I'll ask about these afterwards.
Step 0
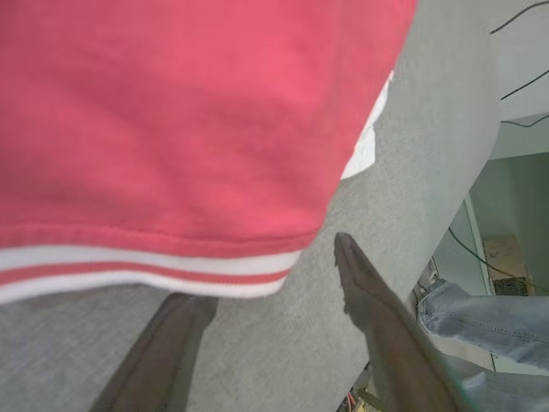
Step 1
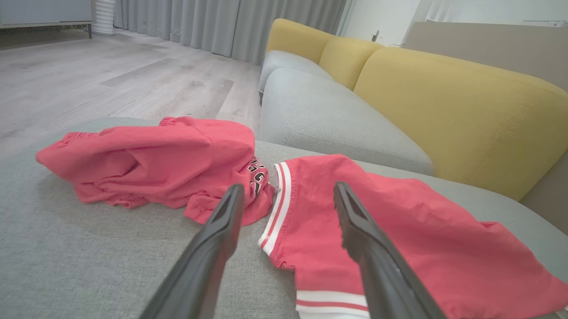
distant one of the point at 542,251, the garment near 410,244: point at 542,251
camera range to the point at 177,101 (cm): 149
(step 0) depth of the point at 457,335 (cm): 76
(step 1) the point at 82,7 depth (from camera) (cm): 210
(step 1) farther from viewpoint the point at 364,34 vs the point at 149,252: point at 364,34
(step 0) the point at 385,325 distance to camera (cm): 7
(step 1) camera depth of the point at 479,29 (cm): 113
